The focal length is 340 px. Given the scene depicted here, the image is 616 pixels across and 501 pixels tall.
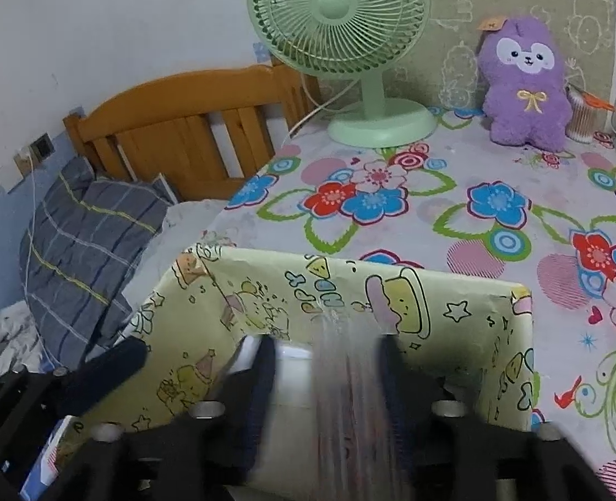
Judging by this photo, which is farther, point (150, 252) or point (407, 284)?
point (150, 252)

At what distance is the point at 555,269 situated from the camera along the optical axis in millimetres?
245

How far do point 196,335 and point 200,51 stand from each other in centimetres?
68.8

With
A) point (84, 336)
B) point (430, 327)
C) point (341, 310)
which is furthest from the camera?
point (84, 336)

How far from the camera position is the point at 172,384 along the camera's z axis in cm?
18.7

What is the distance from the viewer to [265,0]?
0.33 m

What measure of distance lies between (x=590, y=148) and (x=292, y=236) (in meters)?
0.48

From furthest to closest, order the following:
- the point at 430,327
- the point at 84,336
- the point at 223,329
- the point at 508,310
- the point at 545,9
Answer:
the point at 84,336
the point at 545,9
the point at 223,329
the point at 430,327
the point at 508,310

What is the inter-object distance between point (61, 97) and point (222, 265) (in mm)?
1271

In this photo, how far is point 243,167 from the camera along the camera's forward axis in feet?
2.65

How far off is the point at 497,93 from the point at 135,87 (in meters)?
0.84

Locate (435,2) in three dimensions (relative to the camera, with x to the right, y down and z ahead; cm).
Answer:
(20.5, -41.5, 42.3)

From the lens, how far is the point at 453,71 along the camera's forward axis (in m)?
0.50

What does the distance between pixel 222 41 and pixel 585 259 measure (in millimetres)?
737

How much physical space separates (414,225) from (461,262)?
6.8 cm

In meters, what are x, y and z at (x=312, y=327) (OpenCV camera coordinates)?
(0.003, 0.047, 0.205)

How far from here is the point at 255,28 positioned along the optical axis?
36.6cm

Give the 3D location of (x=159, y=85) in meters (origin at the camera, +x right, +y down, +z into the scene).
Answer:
(-0.372, -0.408, 0.713)

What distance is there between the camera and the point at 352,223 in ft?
1.15

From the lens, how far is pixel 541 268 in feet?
0.82

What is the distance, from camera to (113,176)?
3.462ft

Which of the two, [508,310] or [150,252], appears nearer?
[508,310]

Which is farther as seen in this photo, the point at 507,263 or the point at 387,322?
the point at 507,263
